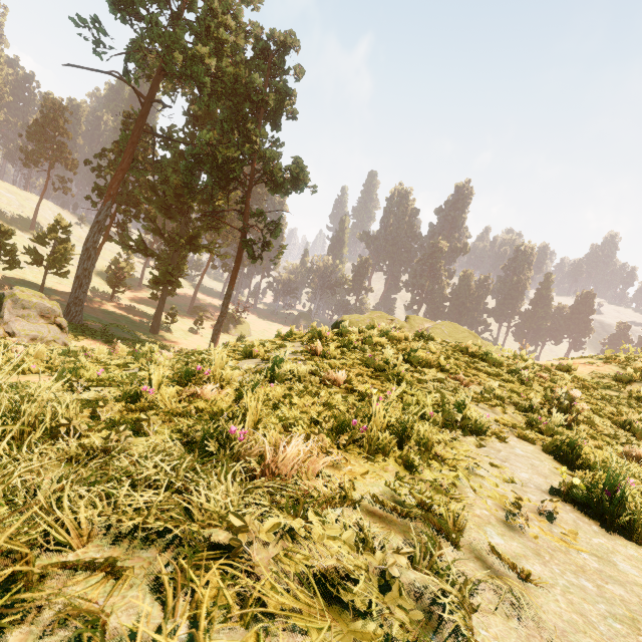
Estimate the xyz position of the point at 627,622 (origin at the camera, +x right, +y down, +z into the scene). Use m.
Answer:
(1.28, 1.26, 1.34)

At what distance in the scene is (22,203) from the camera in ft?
232

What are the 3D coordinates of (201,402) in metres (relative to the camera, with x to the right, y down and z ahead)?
(-1.09, 0.74, 2.91)

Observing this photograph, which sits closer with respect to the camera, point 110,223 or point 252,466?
point 252,466

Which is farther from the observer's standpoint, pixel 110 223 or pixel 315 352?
pixel 110 223

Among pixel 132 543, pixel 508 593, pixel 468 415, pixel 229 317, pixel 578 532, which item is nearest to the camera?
pixel 132 543

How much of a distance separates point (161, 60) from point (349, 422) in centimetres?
3685

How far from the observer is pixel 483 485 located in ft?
8.09

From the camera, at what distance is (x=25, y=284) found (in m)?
36.7

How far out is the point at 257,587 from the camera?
88 cm

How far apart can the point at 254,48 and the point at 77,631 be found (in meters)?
36.2

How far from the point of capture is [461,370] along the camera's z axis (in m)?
7.39

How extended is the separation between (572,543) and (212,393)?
2.99m

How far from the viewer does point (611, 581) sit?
165cm

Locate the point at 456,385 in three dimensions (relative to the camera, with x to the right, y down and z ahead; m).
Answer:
(2.47, 1.18, 5.84)

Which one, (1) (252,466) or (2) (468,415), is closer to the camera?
(1) (252,466)

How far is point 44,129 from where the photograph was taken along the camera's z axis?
57.6 meters

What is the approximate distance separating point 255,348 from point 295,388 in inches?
148

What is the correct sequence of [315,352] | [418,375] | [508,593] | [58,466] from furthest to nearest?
[315,352] > [418,375] > [58,466] > [508,593]

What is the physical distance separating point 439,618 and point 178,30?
33739mm

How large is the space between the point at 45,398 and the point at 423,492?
2135 mm

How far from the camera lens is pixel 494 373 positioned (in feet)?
25.6

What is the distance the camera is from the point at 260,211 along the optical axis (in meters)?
27.3
